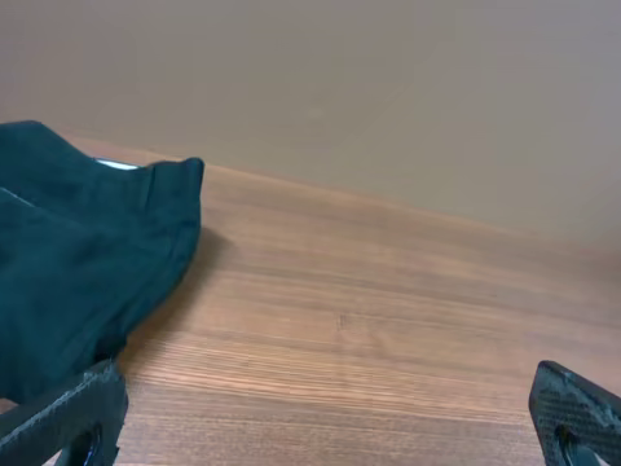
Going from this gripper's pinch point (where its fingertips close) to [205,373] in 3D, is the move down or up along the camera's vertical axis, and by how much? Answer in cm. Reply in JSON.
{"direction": "down", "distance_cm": 6.6}

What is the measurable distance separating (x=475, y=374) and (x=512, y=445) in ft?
0.22

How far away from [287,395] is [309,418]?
2.3 centimetres

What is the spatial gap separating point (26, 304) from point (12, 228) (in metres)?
0.10

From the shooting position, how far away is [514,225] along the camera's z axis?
0.68m

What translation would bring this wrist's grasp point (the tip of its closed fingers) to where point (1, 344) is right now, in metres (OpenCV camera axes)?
(-0.171, 0.027, 0.140)

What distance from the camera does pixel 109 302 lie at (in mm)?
283

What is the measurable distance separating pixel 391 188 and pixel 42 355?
1.648 ft

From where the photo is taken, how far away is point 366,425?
293 millimetres

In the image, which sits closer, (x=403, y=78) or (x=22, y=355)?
(x=22, y=355)

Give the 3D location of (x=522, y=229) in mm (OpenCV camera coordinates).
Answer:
(353, -5, 681)

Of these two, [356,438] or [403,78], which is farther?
[403,78]

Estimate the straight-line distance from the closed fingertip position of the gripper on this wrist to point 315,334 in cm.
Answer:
27.0

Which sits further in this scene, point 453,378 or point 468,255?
point 468,255

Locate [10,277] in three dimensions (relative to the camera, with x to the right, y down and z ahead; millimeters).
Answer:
(-186, 28, 269)

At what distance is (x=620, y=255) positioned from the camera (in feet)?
2.27

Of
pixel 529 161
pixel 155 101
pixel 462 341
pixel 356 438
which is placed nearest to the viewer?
pixel 356 438

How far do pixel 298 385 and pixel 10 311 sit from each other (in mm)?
186

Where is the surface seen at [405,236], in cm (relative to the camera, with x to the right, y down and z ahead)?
(12.9, 0.4, 56.1)

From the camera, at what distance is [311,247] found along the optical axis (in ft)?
1.57

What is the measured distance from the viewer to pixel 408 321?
40.5 centimetres

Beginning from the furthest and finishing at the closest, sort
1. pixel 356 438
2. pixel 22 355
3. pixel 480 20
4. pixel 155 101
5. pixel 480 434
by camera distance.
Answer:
pixel 155 101 → pixel 480 20 → pixel 480 434 → pixel 356 438 → pixel 22 355

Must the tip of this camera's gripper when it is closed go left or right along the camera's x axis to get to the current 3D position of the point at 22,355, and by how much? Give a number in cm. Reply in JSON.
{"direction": "left", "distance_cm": 16.1}

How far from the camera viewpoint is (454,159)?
24.18 inches

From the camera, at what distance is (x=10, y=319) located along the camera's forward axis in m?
0.24

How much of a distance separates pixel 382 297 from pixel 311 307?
8.3 centimetres

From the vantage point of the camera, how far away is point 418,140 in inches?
23.50
